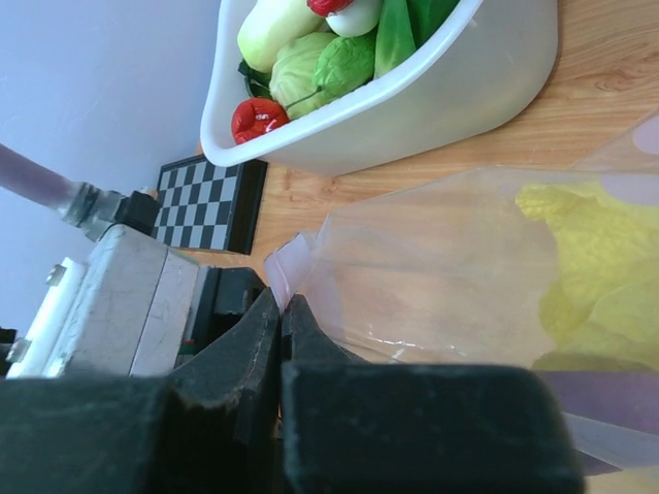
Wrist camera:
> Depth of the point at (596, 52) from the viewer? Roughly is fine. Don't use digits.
Thirty-four centimetres.
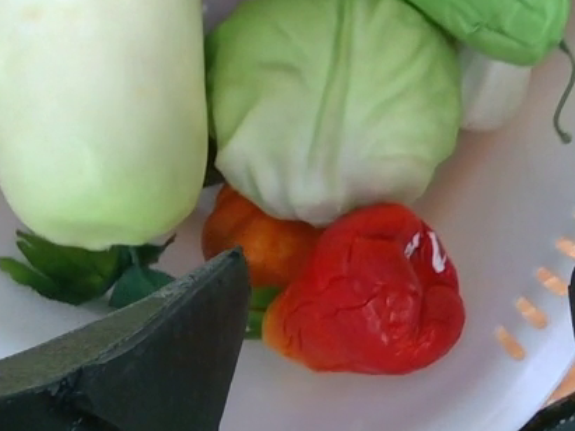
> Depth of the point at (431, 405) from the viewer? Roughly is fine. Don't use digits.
Nineteen centimetres.
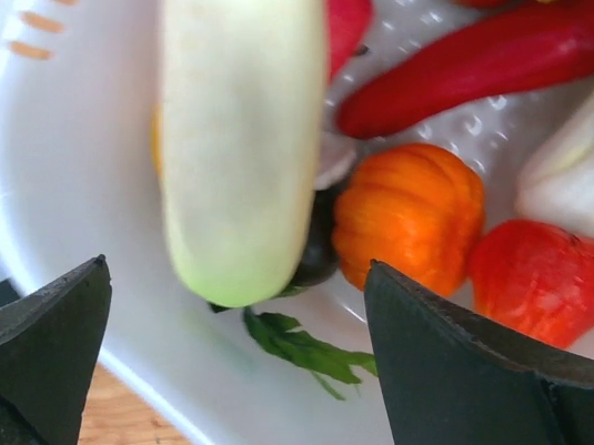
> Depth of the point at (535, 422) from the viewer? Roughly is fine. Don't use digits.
Seven centimetres.
